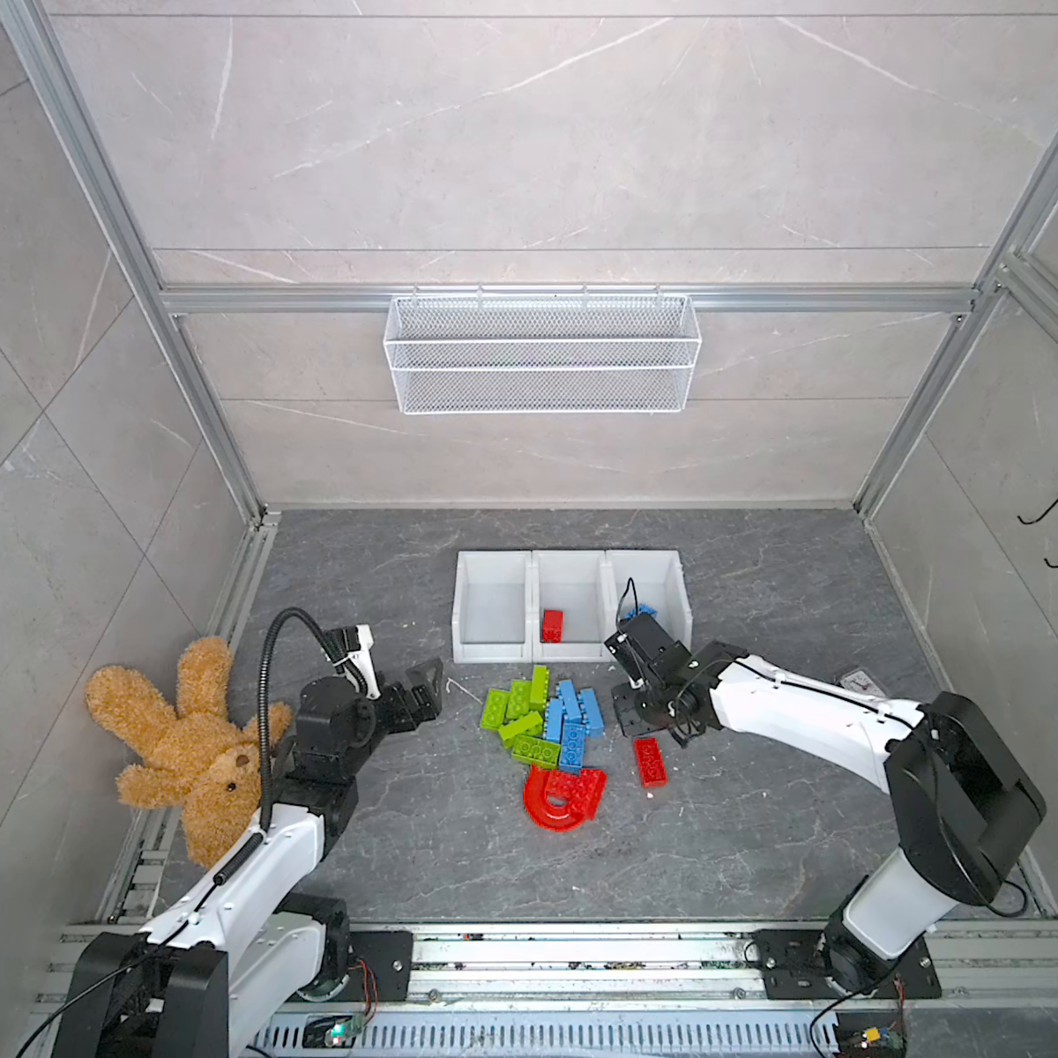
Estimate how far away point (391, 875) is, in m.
0.818
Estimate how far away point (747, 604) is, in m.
1.093
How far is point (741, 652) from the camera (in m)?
0.646
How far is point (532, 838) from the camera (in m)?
0.845
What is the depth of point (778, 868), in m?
0.823
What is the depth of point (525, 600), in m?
1.002
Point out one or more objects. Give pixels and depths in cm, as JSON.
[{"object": "long red lego brick", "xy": [650, 759], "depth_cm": 90.2}, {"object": "red arch lego piece", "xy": [541, 810], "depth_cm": 86.3}, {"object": "red lego brick on arch", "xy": [584, 789], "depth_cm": 86.1}, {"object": "brown teddy bear", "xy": [200, 764], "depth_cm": 82.5}]
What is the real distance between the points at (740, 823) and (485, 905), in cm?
35.1
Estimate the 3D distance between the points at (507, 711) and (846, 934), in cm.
49.2
